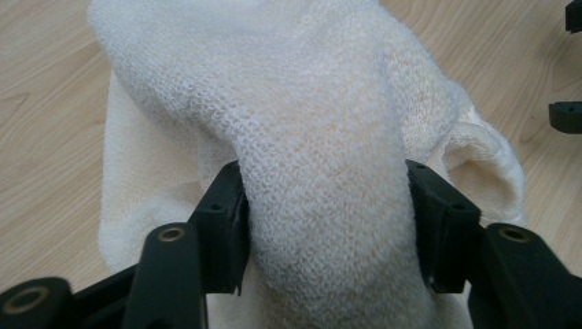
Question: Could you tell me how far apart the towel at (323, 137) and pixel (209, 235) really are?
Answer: 39 millimetres

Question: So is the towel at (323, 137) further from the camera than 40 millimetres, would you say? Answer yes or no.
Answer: yes

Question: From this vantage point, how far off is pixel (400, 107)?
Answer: 98 millimetres

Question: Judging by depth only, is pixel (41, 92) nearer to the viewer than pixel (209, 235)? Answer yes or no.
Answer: no

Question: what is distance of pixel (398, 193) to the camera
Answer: 82 millimetres

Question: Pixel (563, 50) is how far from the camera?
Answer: 241 millimetres

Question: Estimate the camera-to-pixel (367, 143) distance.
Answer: 83 millimetres

